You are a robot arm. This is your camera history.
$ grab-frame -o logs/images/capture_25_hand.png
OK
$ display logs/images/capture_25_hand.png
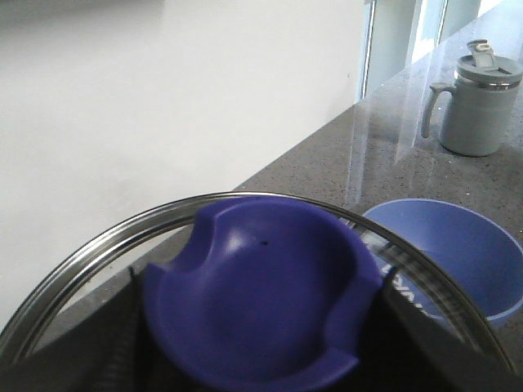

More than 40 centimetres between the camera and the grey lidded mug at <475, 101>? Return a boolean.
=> True
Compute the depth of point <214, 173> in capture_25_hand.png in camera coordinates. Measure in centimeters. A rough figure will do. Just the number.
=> 51
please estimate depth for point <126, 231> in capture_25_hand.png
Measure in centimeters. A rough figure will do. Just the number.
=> 20
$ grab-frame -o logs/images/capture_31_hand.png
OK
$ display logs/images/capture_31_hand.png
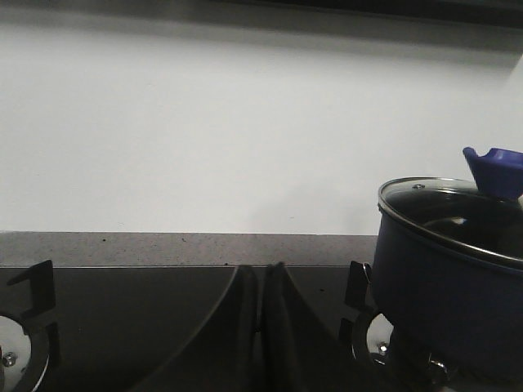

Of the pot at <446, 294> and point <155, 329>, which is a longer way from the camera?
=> point <155, 329>
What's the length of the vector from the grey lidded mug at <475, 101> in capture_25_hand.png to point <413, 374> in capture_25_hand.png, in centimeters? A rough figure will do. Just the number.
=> 57
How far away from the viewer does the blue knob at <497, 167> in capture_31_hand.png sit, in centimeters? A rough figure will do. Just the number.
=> 28
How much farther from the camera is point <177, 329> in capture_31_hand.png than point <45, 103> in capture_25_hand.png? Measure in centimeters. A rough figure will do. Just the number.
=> 6
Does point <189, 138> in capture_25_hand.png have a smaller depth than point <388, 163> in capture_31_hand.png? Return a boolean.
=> True
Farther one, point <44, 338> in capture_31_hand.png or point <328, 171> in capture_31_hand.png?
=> point <328, 171> in capture_31_hand.png
